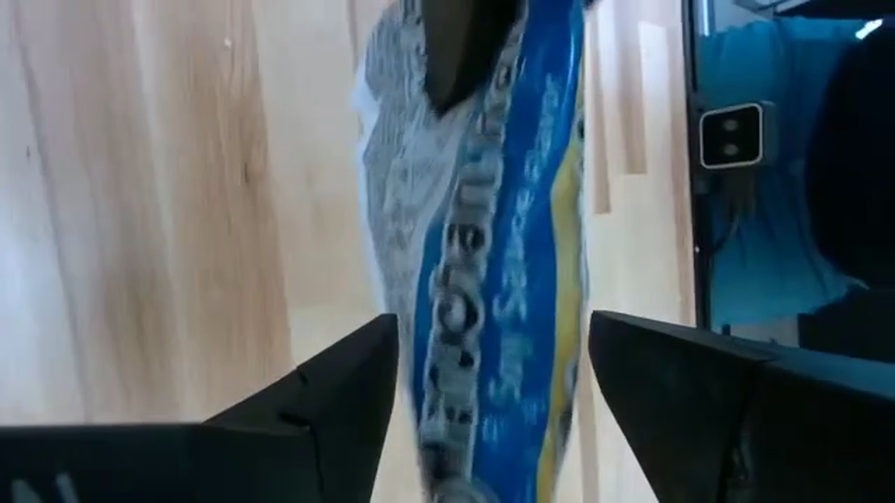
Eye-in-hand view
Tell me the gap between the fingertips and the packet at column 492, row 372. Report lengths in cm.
Approx. 1.4 cm.
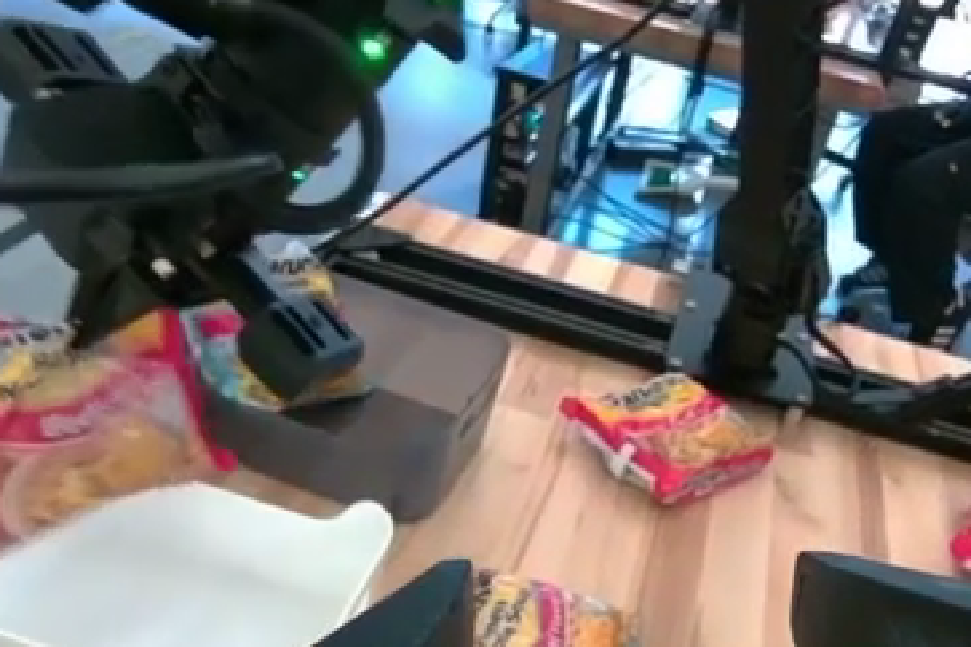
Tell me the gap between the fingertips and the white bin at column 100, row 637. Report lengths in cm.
Approx. 41.8 cm.
